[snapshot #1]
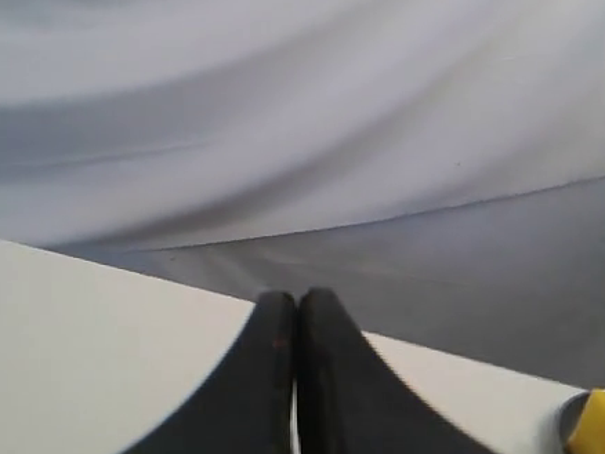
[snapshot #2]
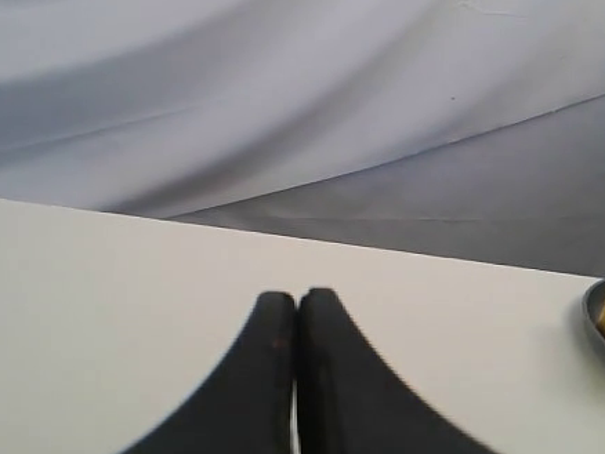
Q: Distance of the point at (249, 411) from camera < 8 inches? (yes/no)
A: Yes.
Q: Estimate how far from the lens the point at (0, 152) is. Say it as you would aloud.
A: Forty-four inches.
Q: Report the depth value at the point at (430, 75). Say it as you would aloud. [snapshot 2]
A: Forty-six inches.
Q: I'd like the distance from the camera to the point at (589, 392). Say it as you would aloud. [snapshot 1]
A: Twenty-nine inches.
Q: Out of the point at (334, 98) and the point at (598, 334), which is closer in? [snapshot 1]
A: The point at (334, 98).
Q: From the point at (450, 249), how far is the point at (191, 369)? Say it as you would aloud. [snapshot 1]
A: Thirty inches.
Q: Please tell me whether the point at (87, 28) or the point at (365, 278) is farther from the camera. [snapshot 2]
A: The point at (87, 28).
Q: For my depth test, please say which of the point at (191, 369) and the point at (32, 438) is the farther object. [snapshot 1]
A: The point at (191, 369).
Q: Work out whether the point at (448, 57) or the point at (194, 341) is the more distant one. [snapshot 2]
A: The point at (448, 57).
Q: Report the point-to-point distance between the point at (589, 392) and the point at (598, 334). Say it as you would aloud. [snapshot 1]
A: Twenty-six inches.
